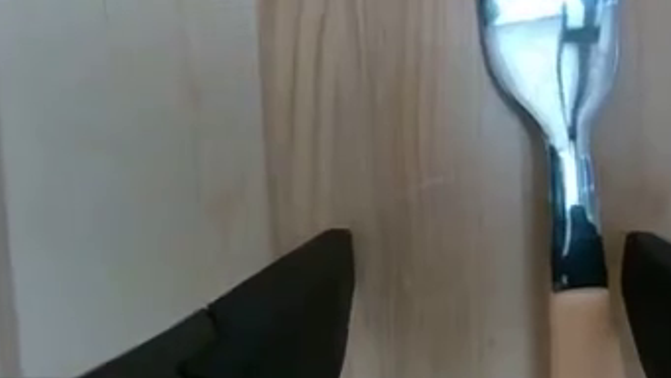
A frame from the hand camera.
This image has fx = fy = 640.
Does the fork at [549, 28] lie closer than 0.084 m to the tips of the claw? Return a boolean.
true
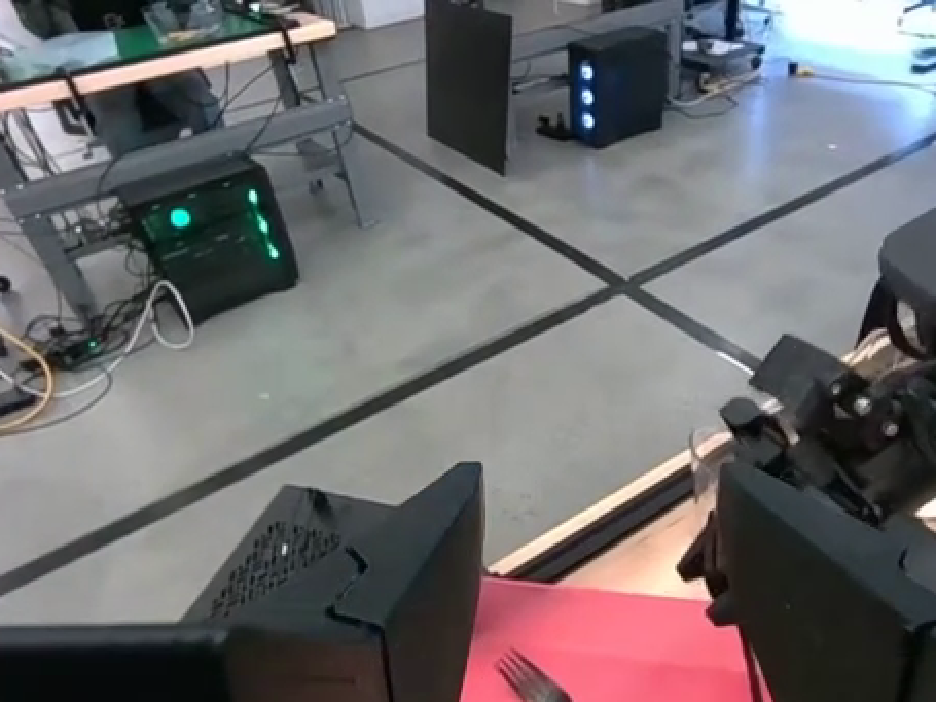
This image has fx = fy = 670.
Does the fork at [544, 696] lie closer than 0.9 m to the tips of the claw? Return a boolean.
true
